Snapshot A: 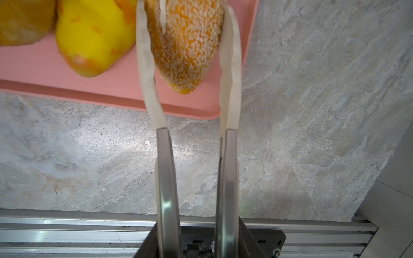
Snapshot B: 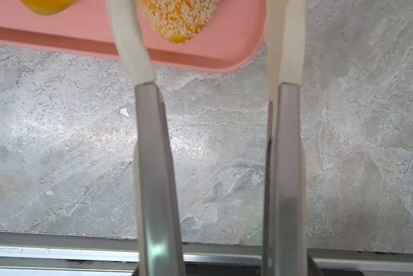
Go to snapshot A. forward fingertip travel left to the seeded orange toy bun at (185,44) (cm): 6.2
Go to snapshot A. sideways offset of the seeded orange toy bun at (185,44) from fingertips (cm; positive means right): -0.8
